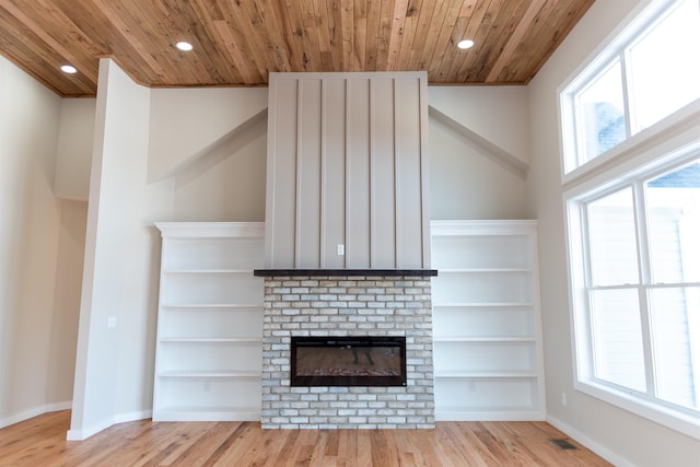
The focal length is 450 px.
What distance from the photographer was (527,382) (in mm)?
4832

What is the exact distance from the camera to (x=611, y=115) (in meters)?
3.54

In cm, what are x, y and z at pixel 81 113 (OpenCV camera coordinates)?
(-316, -142, 526)

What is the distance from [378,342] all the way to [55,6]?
13.4ft

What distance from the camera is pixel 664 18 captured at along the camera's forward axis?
294 cm

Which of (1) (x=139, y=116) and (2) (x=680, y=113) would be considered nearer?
(2) (x=680, y=113)

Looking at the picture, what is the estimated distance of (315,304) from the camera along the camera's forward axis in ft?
15.0

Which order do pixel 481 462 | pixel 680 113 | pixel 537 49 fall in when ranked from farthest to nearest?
pixel 537 49 > pixel 481 462 > pixel 680 113

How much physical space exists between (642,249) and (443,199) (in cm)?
241

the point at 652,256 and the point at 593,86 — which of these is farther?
the point at 593,86

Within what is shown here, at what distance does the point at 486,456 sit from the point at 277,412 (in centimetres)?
198

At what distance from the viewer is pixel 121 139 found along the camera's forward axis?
4.68m

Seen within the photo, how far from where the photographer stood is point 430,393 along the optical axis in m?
4.43

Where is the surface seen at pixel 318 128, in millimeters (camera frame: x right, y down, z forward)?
(-336, -1131, 4812)

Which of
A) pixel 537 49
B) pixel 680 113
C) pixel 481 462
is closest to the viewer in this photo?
pixel 680 113

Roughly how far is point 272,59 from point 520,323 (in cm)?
384

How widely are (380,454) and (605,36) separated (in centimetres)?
375

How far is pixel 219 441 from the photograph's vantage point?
158 inches

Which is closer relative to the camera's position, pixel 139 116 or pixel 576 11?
pixel 576 11

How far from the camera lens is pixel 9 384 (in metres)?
4.48

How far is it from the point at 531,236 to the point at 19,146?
215 inches

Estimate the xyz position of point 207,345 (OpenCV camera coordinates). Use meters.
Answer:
(-1.59, 1.24, 4.98)

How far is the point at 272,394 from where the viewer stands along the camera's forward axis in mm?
4438
